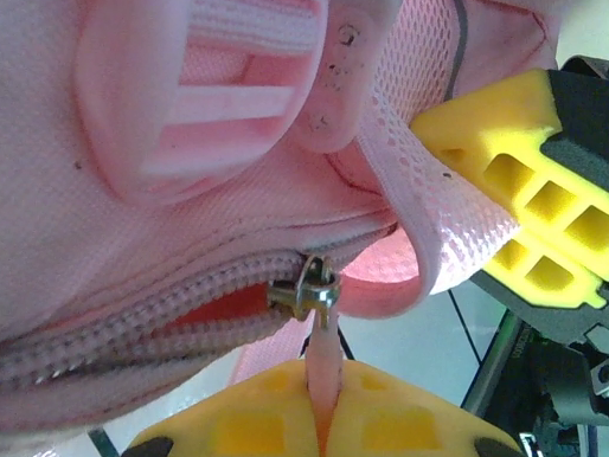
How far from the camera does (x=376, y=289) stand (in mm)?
103

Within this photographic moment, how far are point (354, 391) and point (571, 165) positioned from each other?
7.1 centimetres

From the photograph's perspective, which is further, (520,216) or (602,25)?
(602,25)

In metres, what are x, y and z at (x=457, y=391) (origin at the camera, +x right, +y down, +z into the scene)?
(0.088, 0.093, 0.268)

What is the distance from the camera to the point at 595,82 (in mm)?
126

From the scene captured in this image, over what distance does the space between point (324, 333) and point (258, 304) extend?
0.042 ft

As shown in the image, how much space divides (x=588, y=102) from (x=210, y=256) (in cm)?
10.3

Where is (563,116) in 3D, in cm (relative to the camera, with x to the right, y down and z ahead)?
(6.1, -2.6, 10.9)

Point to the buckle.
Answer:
[205,72]

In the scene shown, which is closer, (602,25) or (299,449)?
(299,449)

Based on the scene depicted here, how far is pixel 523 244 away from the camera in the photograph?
0.122 m

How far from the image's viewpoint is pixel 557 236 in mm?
114

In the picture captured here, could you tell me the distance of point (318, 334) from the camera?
0.272ft

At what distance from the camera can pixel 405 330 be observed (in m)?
0.243

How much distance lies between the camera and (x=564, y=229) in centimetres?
11.3

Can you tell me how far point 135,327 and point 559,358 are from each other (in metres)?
0.319

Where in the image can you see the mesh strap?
[406,214]

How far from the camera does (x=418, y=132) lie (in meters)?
0.128

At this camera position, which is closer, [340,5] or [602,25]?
[340,5]
